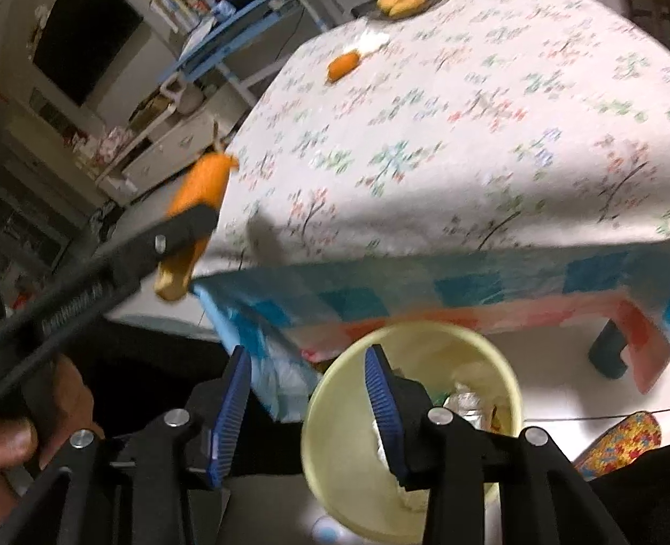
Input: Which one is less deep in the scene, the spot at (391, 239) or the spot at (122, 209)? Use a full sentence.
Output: Weighing the spot at (391, 239) against the spot at (122, 209) for camera distance, the nearer is the spot at (391, 239).
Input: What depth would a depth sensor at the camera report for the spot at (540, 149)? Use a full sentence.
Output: The camera's distance to the spot at (540, 149) comes out to 14 cm.
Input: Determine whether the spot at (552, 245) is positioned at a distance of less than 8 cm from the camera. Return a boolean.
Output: False
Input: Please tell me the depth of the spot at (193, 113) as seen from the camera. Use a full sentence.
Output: The camera sees the spot at (193, 113) at a depth of 150 cm.
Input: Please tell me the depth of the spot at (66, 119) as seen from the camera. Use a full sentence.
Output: The distance between the lens and the spot at (66, 119) is 205 cm.
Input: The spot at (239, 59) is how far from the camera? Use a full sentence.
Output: The estimated depth of the spot at (239, 59) from the camera is 144 cm.
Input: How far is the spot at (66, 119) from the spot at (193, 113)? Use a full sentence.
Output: The distance from the spot at (66, 119) to the spot at (193, 113) is 190 cm.
